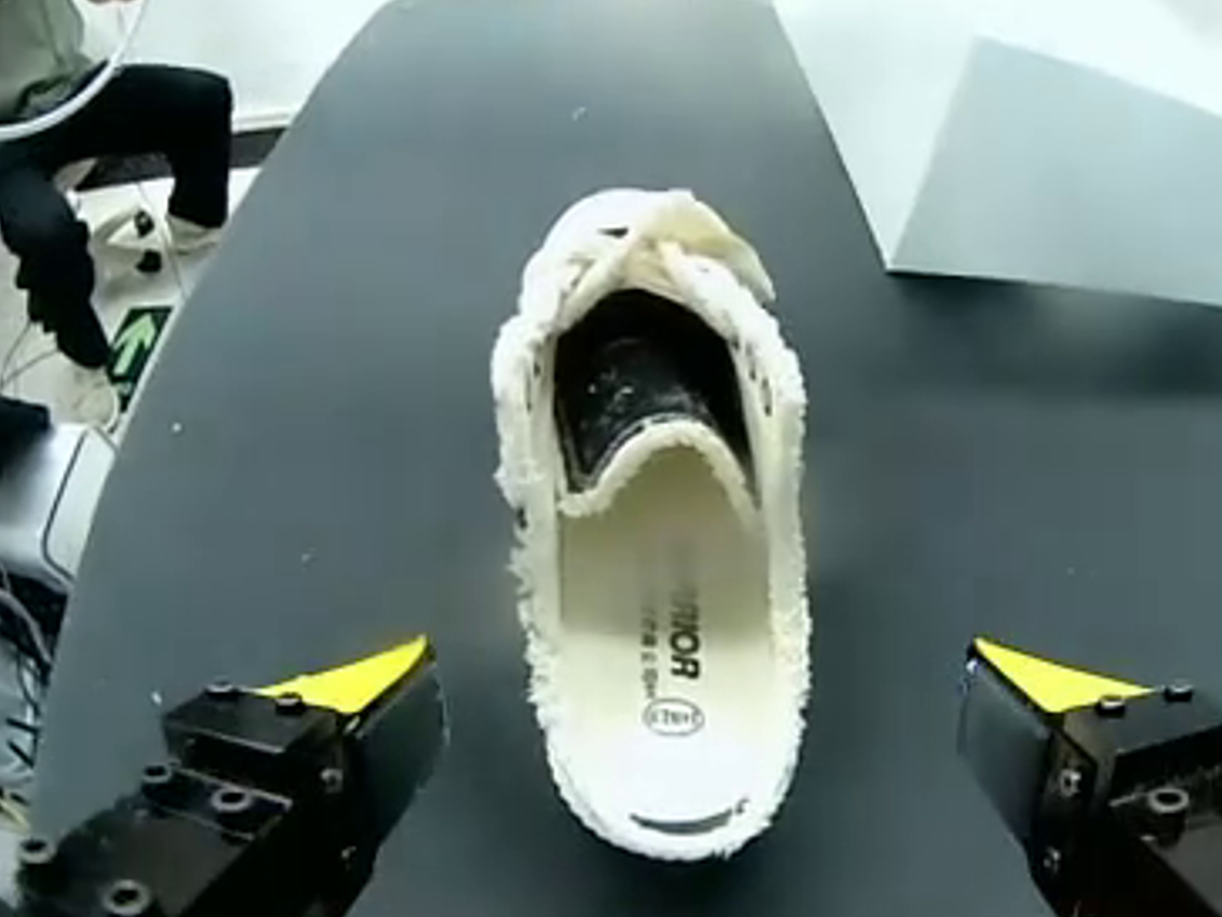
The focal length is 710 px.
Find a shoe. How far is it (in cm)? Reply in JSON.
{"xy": [642, 367], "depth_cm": 21.8}
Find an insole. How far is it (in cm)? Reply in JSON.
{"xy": [673, 733], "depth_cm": 18.7}
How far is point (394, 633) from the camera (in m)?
0.219
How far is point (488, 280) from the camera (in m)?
0.324
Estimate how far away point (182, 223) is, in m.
1.240
